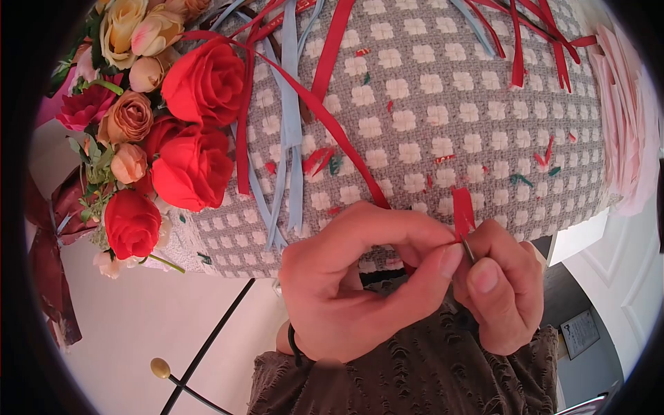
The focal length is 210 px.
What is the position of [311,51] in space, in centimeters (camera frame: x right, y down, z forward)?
(-2.3, -9.4, 10.3)

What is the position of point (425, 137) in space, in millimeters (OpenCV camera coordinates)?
(45, -41, 116)

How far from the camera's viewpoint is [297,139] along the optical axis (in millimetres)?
122

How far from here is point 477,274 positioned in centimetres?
8.3

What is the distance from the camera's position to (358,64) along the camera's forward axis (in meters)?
0.10

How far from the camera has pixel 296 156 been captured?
12.7 centimetres

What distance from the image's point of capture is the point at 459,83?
0.10m

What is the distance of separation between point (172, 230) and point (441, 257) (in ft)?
0.92

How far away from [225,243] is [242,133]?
4.23 inches

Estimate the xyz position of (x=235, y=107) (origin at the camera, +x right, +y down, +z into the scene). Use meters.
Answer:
(-0.073, -0.063, 0.112)

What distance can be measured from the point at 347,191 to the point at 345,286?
0.06 meters

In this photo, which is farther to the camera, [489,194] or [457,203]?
[489,194]

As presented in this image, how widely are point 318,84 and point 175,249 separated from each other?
26.5 centimetres

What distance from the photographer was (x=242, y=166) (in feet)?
0.44

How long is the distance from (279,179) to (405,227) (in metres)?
0.09

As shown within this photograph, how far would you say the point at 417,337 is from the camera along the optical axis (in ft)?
0.74

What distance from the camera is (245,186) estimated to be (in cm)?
13.9

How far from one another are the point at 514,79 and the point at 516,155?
0.05m

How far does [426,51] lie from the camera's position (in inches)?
3.69
